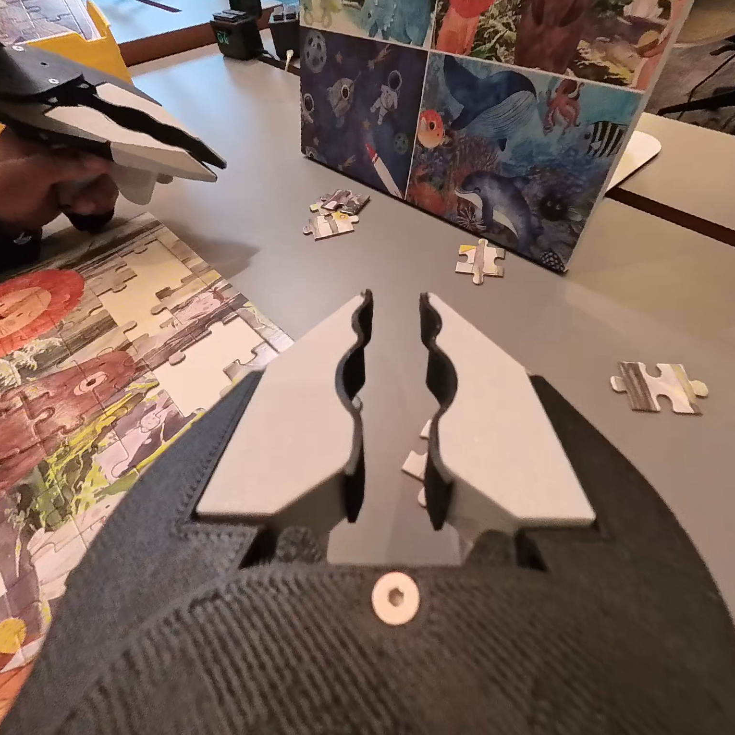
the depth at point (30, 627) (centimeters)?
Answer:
about 18.4 centimeters
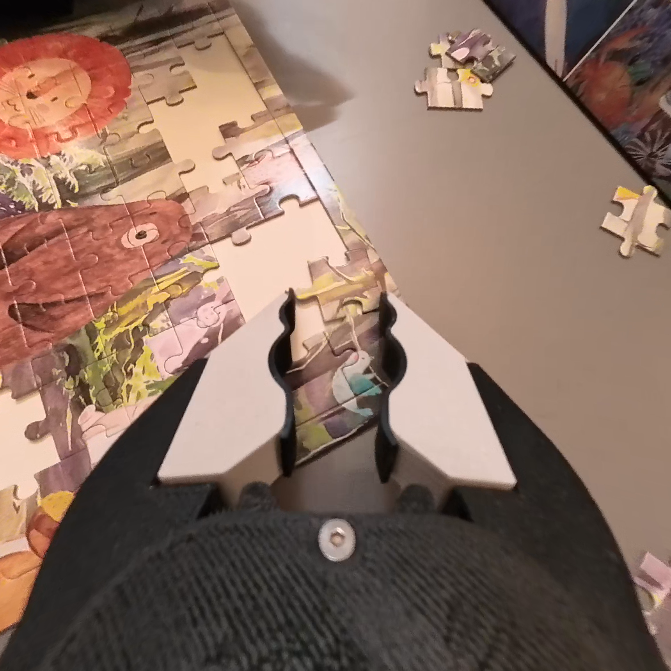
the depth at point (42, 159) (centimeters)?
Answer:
about 17.0 centimeters
